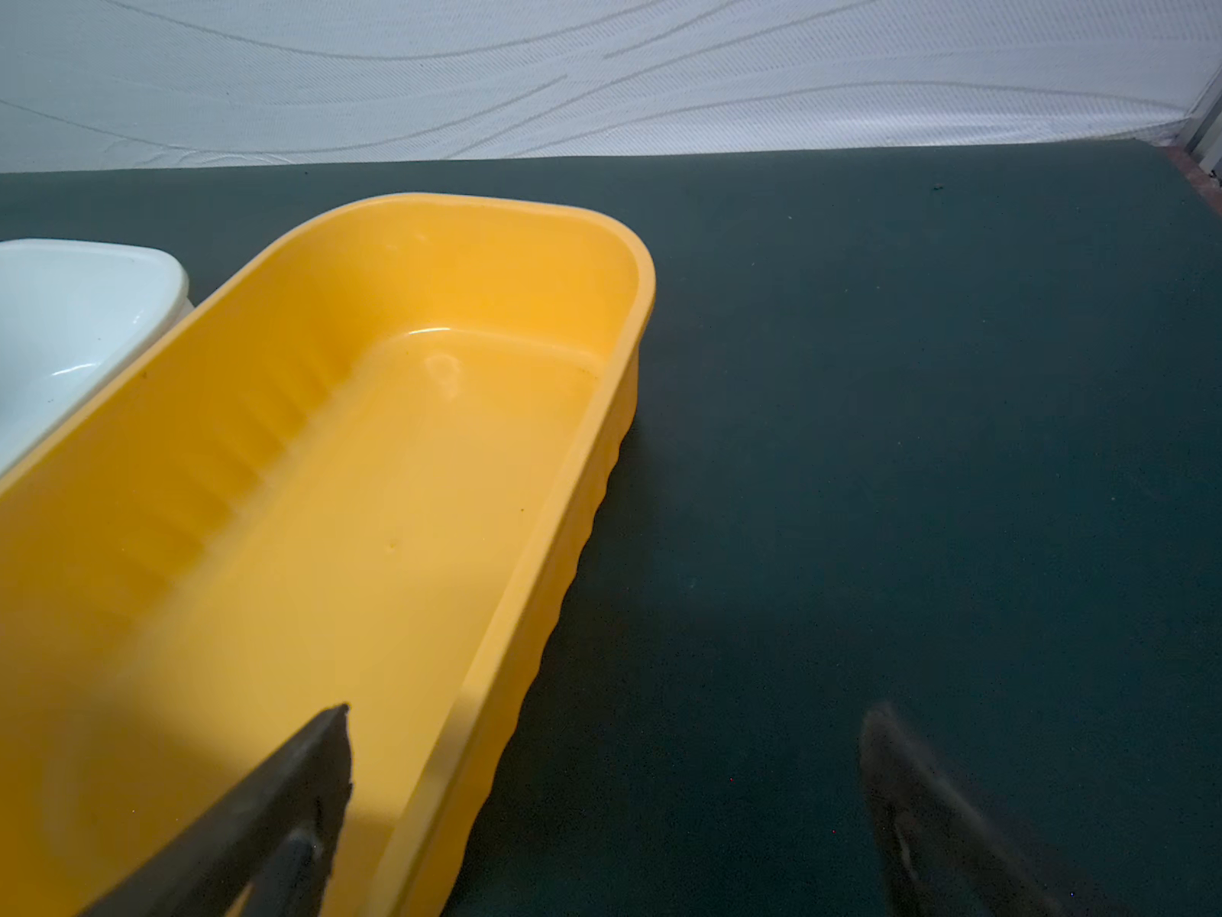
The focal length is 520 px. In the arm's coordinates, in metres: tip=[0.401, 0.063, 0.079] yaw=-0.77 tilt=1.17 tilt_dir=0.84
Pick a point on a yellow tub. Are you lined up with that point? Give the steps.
Yellow tub: pixel (291, 490)
Where the gripper would land if it went straight down: (622, 794)
Gap right in the image ≈ -0.136 m
Gap up in the image ≈ 0.103 m
Image right, in the arm's axes = (cos(yaw), sin(yaw)) = (cos(-0.77), sin(-0.77)) = (0.718, -0.696)
Image up, in the arm's axes = (-sin(yaw), cos(yaw)) = (0.696, 0.718)
Move = gap right * image right + gap up * image up = -0.136 * (0.718, -0.696) + 0.103 * (0.696, 0.718) = (-0.026, 0.169) m
Goal = tip + move = (0.401, 0.063) + (-0.026, 0.169) = (0.375, 0.232) m
Distance to move = sqrt((-0.026)^2 + 0.169^2) = 0.171 m
Lined up (within 0.02 m)? 0.171 >= 0.02, so no
